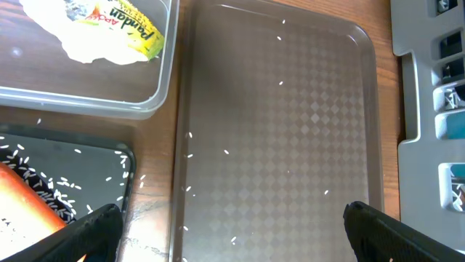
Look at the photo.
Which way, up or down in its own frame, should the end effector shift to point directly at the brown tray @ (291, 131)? It's down.
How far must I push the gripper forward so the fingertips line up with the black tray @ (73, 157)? Looks like 139 millimeters.
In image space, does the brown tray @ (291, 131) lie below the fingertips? No.
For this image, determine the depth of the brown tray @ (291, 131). Maybe 330 millimeters.
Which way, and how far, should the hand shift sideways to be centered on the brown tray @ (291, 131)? 80 millimeters right, roughly.
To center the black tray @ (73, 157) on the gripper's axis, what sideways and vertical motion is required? Go 171 millimeters left and 62 millimeters down.
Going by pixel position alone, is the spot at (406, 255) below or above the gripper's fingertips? The spot at (406, 255) appears below the gripper's fingertips in the photo.
